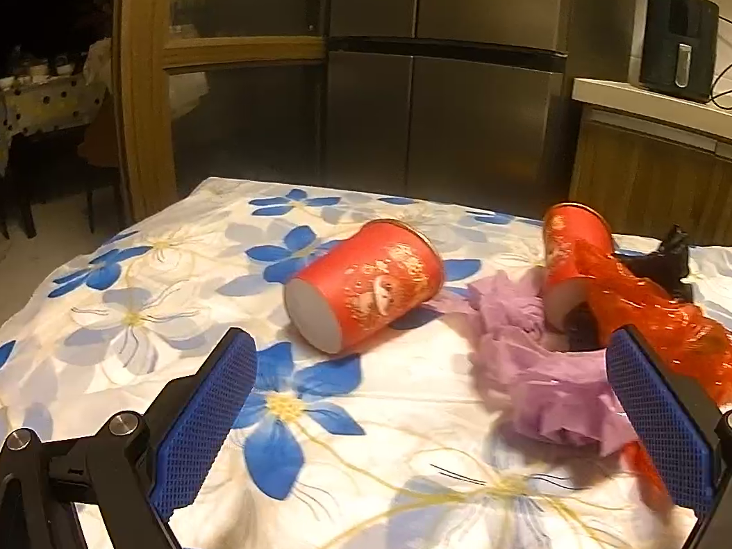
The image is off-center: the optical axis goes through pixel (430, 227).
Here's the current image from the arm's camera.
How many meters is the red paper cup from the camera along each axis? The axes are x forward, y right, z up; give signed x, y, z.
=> (0.238, -0.037, -0.044)
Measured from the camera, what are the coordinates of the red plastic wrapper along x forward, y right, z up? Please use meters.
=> (0.191, 0.119, -0.056)
